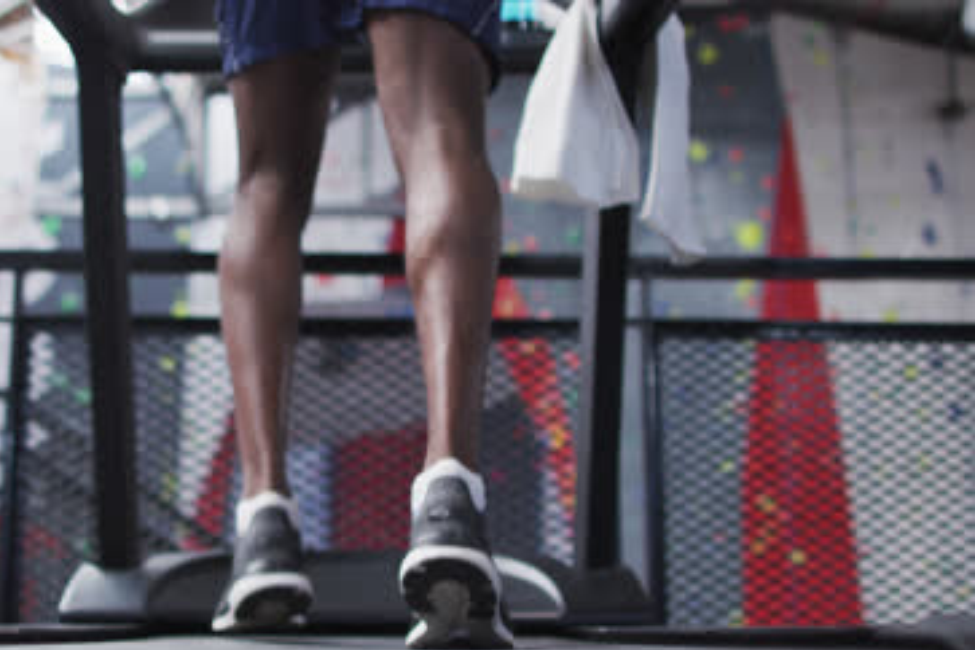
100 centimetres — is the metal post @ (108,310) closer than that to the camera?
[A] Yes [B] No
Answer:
B
